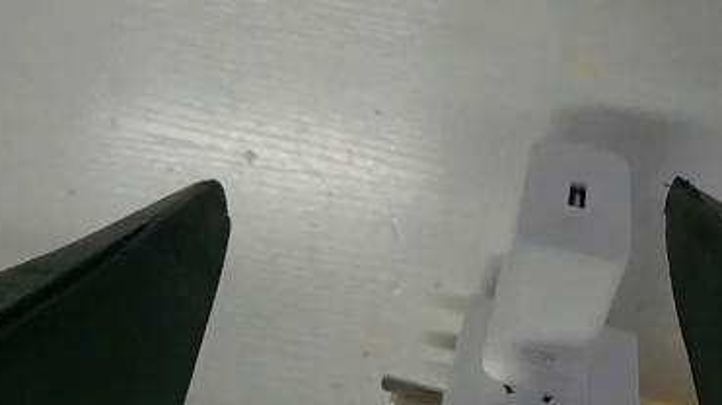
1. Can you confirm the white plug at <563, 269> lies to the right of the end effector? True or false?
True.
2. Along the approach direction, how far must the gripper still advance to reach the white plug at <563, 269>, in m? A rough figure will do. Answer in a sentence.
Along the tool axis, the white plug at <563, 269> sits beyond the tool tip by 0.01 metres.
